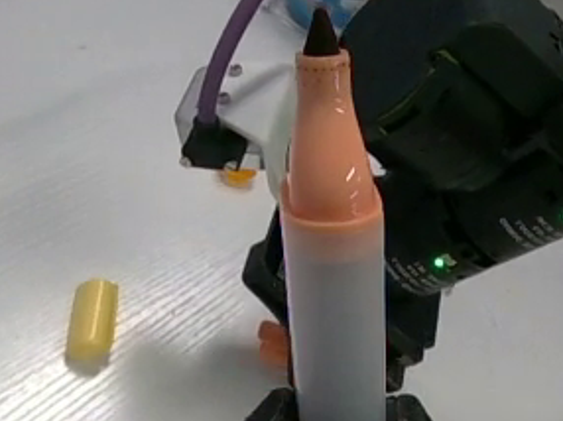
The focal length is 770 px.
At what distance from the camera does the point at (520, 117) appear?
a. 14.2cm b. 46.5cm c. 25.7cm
c. 25.7cm
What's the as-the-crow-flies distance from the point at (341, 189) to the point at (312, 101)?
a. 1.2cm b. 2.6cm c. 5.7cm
a. 1.2cm
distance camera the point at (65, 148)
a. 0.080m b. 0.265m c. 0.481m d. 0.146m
c. 0.481m
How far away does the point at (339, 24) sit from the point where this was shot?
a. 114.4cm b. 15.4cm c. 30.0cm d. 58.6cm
d. 58.6cm
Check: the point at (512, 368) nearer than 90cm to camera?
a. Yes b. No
a. Yes
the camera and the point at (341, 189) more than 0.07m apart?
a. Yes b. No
a. Yes
